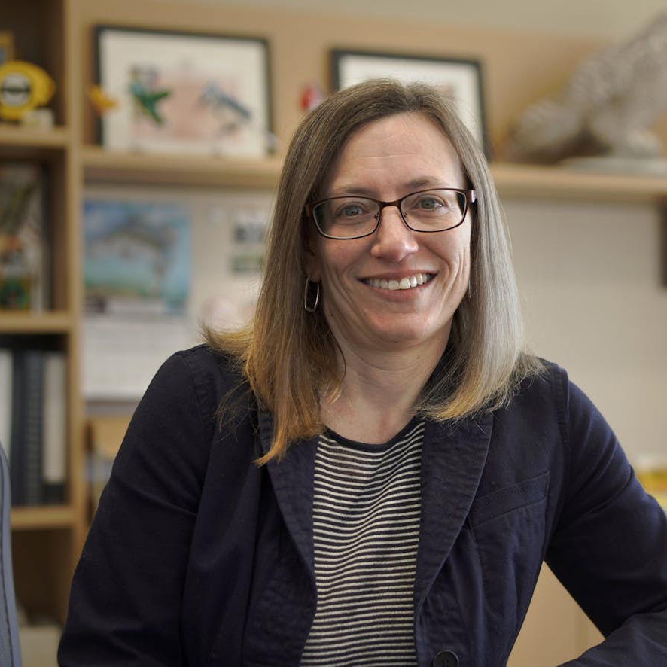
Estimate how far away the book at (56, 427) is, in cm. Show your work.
Opposite edges: (56, 353), (53, 503)
Actual span ~ 31.7 cm
Span in pixels = sqrt((56 - 53)**2 + (503 - 353)**2) = 150 px
Focal length ~ 1020 px
Distance = focal length * actual span / span in pixels = 1020 * 31.7 / 150 = 215.6 cm
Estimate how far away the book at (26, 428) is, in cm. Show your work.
Opposite edges: (27, 350), (26, 505)
Actual span ~ 32.8 cm
Span in pixels = sqrt((27 - 26)**2 + (505 - 350)**2) = 155 px
Distance = focal length * actual span / span in pixels = 1020 * 32.8 / 155 = 215.8 cm
